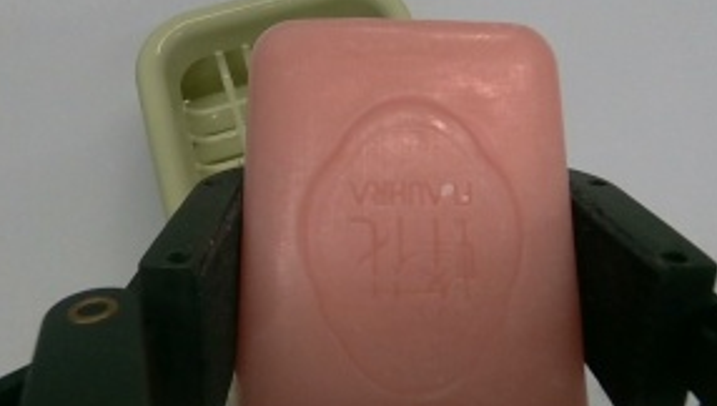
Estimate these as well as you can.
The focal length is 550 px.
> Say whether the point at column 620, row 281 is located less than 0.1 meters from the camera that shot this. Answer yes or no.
yes
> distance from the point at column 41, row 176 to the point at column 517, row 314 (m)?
about 0.161 meters
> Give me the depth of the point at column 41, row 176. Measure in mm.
about 175 millimeters
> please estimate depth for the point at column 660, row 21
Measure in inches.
about 8.2 inches
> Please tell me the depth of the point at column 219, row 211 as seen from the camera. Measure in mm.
about 81 millimeters
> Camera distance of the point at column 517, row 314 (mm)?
about 79 millimeters
